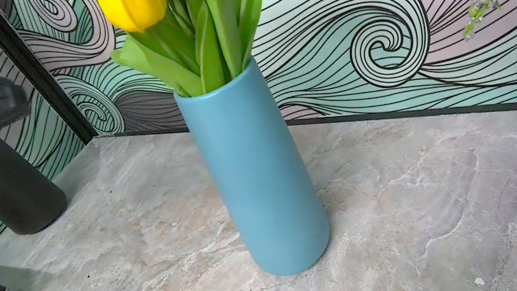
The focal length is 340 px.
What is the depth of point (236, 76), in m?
0.252
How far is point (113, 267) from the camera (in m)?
0.492
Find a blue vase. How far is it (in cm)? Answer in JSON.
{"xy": [233, 118], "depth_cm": 26.3}
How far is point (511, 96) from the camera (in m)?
0.499
